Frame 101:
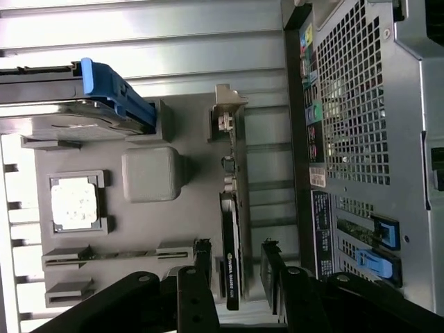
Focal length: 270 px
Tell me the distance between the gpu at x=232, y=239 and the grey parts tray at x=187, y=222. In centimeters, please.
8.5 centimeters
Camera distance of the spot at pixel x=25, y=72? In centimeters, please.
13.2 centimeters
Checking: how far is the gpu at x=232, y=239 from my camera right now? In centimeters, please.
21.0 centimeters
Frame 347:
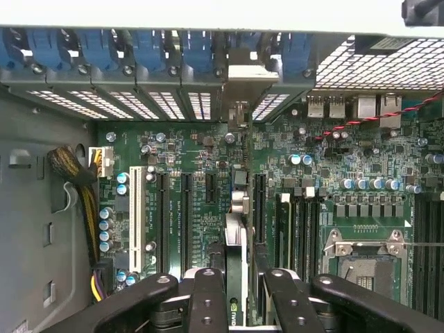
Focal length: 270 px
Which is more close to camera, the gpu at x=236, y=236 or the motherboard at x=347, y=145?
the gpu
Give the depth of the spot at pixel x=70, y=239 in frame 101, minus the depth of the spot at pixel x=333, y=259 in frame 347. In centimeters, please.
4.1 centimeters
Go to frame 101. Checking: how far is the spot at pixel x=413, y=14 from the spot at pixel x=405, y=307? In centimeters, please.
13.6 centimeters
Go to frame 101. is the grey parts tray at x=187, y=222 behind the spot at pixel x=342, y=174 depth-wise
yes
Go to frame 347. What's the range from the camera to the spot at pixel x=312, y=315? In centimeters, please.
7.7 centimeters
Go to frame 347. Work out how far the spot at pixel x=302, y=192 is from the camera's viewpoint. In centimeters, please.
22.6 centimeters
